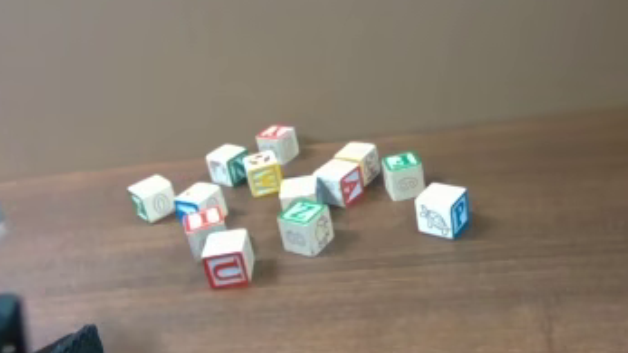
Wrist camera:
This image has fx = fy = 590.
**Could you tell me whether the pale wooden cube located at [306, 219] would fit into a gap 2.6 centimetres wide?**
Nope.

